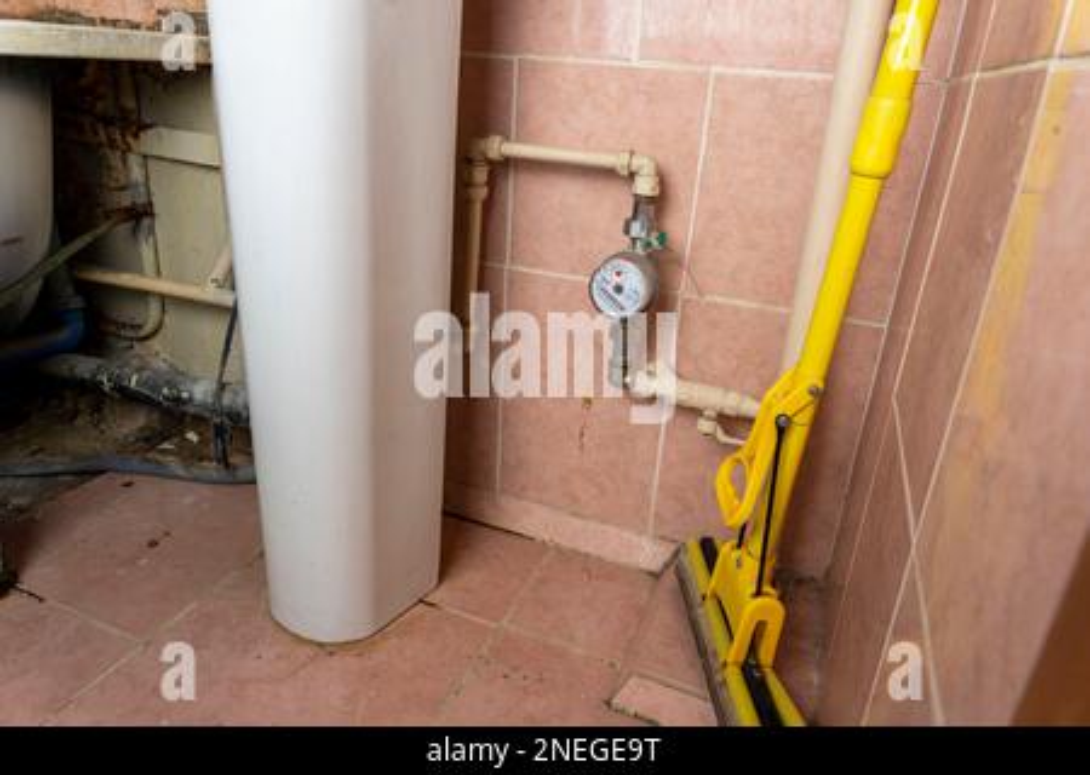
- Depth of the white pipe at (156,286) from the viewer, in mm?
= 1253
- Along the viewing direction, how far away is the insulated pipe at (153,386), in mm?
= 1225
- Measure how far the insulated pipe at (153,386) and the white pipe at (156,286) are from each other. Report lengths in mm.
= 132
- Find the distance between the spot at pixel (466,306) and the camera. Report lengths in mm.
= 1047
